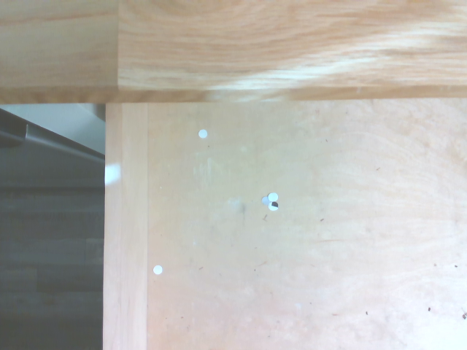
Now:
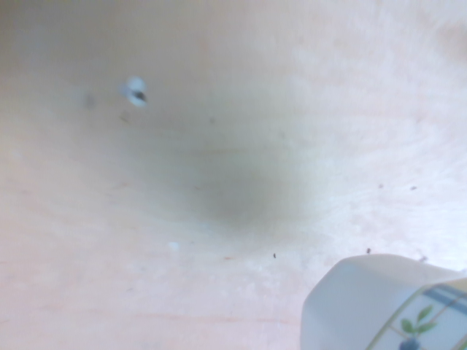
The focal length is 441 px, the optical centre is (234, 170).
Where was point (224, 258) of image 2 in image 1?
[332, 314]
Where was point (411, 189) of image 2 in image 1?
[454, 267]
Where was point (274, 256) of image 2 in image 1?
[366, 313]
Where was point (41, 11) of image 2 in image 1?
[214, 151]
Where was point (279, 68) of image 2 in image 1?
[365, 187]
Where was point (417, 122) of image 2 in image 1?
[455, 223]
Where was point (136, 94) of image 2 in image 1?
[273, 203]
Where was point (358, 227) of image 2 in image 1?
[422, 292]
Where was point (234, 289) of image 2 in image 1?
[339, 337]
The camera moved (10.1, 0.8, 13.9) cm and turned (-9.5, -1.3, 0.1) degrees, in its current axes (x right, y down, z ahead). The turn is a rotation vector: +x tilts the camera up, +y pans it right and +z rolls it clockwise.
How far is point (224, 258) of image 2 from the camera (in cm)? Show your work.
In image 1: (332, 314)
Lens distortion: small
With the camera's turn undone = (332, 314) rotated by (9.5, 1.3, -0.1) degrees = (339, 237)
Disparity in x = 339 − 224 = 115 px
Pixels from centre = 339 − 234 = 105 px
Depth = (focal length × move right − pixels from centre × move ahead) ÷ disparity = (441 × 10.1 − 105 × 13.9) ÷ 115 = (4454.1 − 1459.5) ÷ 115 = 2994.6 ÷ 115 = 26.0 cm
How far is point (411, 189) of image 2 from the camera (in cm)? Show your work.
In image 1: (454, 267)
Lens distortion: small
With the camera's turn undone = (454, 267) rotated by (9.5, 1.3, -0.1) degrees = (462, 193)
Disparity in x = 462 − 411 = 51 px
Pixels from centre = 462 − 234 = 228 px
Depth = (focal length × move right − pixels from centre × move ahead) ÷ disparity = (441 × 10.1 − 228 × 13.9) ÷ 51 = (4454.1 − 3169.2) ÷ 51 = 1284.9 ÷ 51 = 25.2 cm
